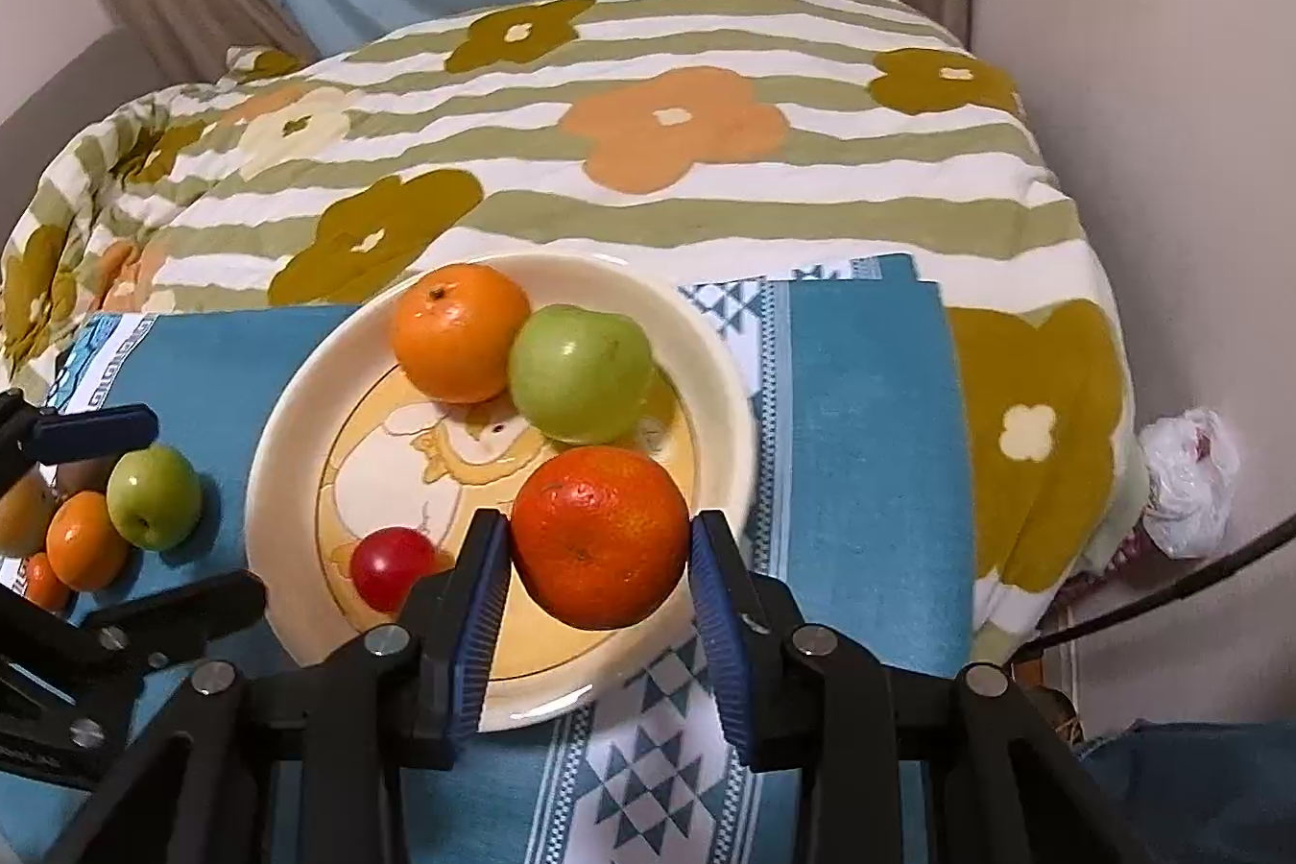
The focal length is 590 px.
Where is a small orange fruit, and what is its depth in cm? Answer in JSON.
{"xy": [457, 320], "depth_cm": 22.0}
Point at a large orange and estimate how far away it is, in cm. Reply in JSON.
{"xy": [601, 519], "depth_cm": 10.9}
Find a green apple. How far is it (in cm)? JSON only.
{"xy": [580, 368], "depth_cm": 19.9}
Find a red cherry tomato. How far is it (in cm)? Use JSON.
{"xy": [393, 558], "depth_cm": 19.0}
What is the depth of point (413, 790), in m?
0.166
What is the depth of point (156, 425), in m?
0.186
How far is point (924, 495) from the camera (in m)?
0.186
